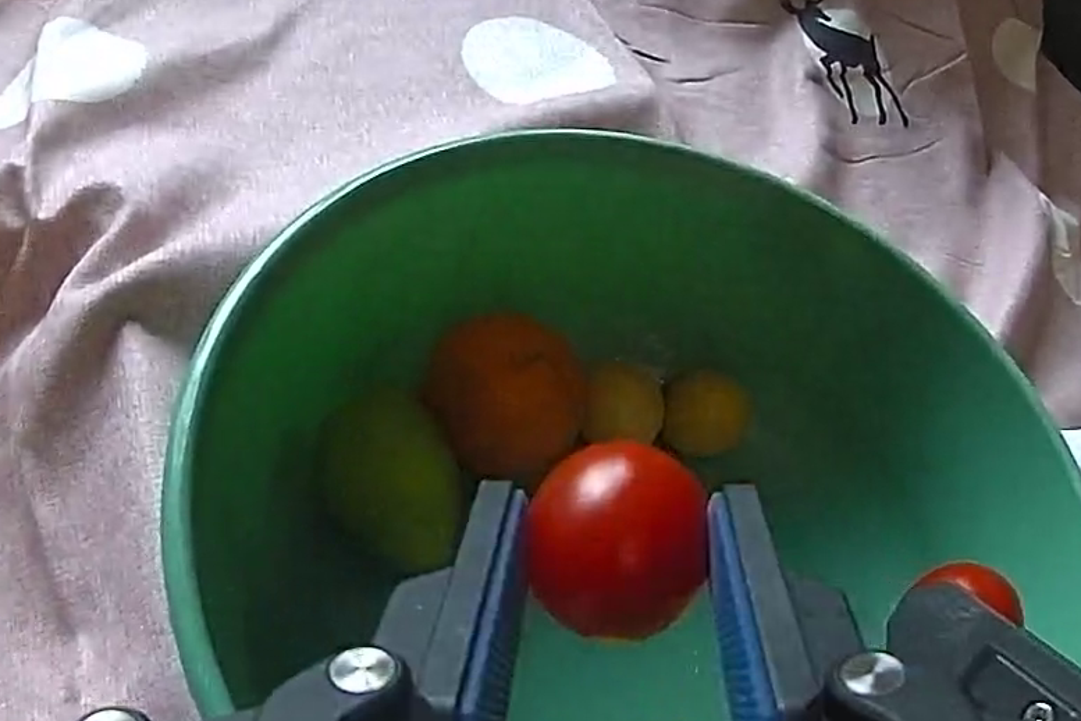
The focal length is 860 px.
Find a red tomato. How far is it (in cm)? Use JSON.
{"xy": [619, 539], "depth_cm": 11.4}
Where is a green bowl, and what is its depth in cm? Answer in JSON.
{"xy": [974, 362], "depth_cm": 21.6}
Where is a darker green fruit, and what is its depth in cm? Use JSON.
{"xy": [393, 480], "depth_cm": 18.7}
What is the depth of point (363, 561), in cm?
19.1
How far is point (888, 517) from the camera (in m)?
0.234
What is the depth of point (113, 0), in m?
0.277
